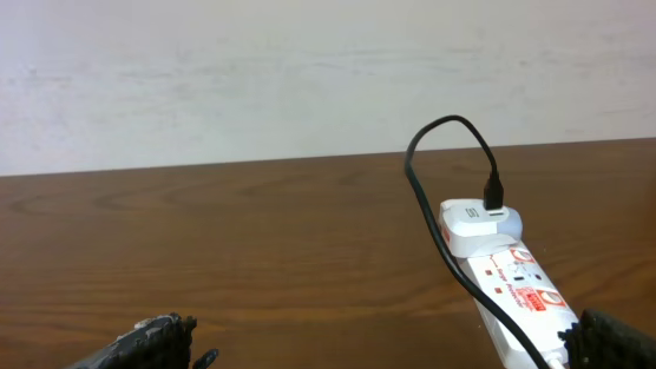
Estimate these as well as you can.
<question>What is the separation between the fingertips and the white adapter at column 483, row 231?</question>
<answer>about 26.1 cm</answer>
